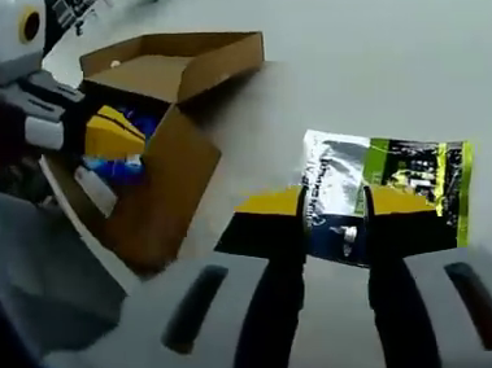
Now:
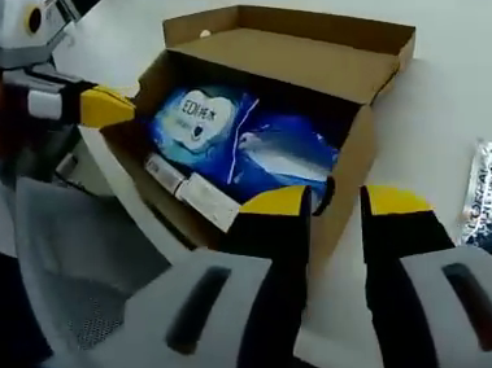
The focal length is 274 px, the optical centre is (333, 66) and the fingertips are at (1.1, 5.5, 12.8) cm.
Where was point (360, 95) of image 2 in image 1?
[176, 96]
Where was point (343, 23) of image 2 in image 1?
[208, 39]
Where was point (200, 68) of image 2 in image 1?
[107, 92]
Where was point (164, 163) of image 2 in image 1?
[84, 171]
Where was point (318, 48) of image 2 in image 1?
[176, 63]
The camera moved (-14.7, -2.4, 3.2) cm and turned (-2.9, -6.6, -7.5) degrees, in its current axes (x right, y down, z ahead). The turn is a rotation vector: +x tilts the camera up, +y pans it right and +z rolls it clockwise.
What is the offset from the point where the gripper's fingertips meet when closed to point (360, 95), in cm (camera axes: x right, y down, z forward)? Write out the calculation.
Match in image 1: (176, 96)
Lens distortion: too large to triangulate
Estimated depth ≈ 21.7 cm
Right of the camera = (x − centre x) × depth ÷ focal length = (360 − 333) × 21.7 ÷ 274 = 2.1 cm
Down from the camera = (y − centre y) × depth ÷ focal length = (95 − 66) × 21.7 ÷ 274 = 2.3 cm
From the fingertips = (right, down, depth) − fingertips = (2.1, 2.3, 21.7) − (1.1, 5.5, 12.8) = (1.0, -3.2, 8.9) cm
Would the fingertips close on that exact spot? no
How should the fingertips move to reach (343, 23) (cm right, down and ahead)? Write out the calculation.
Match in image 1: (208, 39)
Lens distortion: too large to triangulate
Estimated depth ≈ 36.3 cm
Right of the camera = (x − centre x) × depth ÷ focal length = (343 − 333) × 36.3 ÷ 274 = 1.3 cm
Down from the camera = (y − centre y) × depth ÷ focal length = (23 − 66) × 36.3 ÷ 274 = -5.7 cm
From the fingertips = (right, down, depth) − fingertips = (1.3, -5.7, 36.3) − (1.1, 5.5, 12.8) = (0.2, -11.2, 23.5) cm
Would the fingertips close on that exact spot? no
